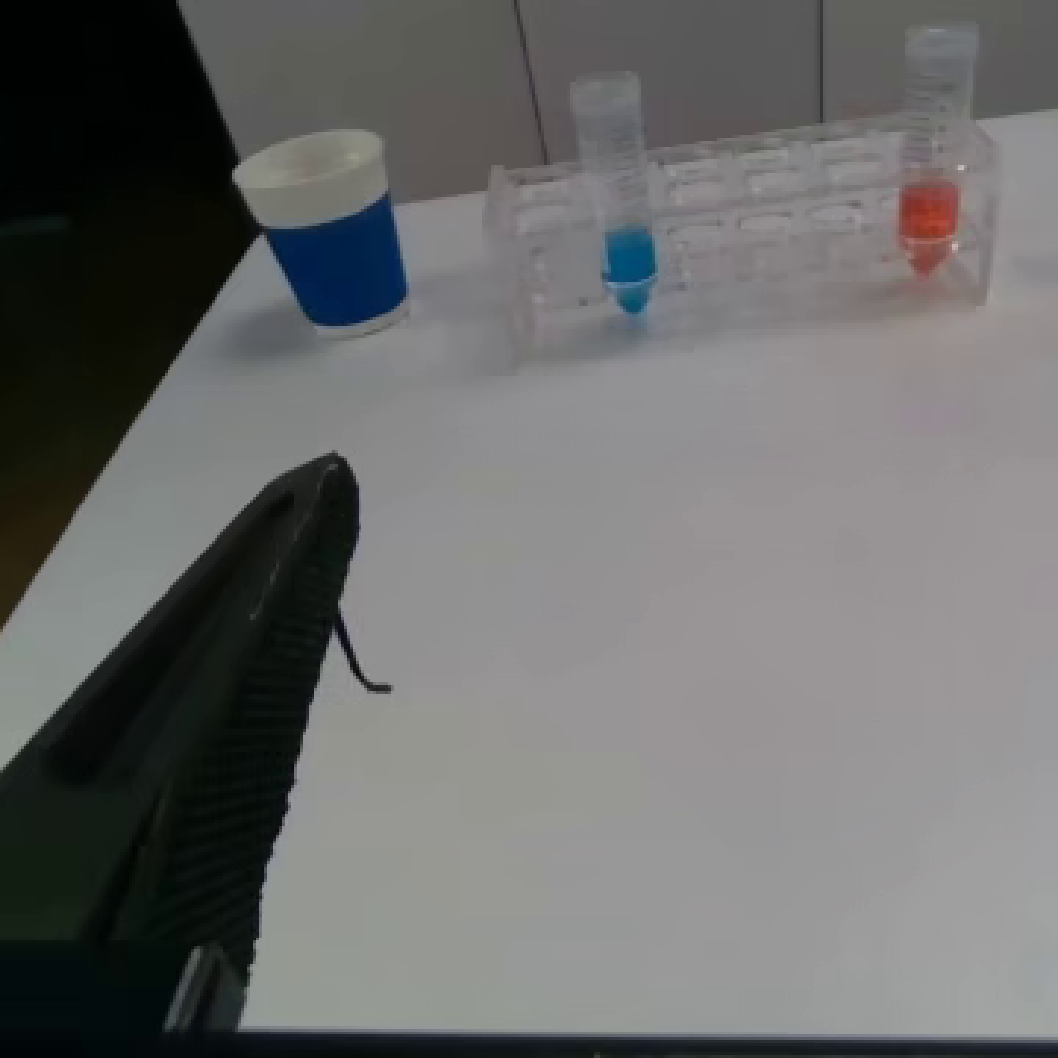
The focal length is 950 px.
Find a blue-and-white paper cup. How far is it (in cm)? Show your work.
Pixel: (315, 192)
Edge pixels: (304, 135), (337, 335)
Size in the image = √((337 − 304)² + (335 − 135)²) = 203 px
Real size ≈ 10.7 cm
Depth = focal length × real size / size in the image = 950 × 10.7 / 203 = 50.1 cm
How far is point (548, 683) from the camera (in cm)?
32.1
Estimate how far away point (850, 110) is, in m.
1.301
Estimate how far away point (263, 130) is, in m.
1.205
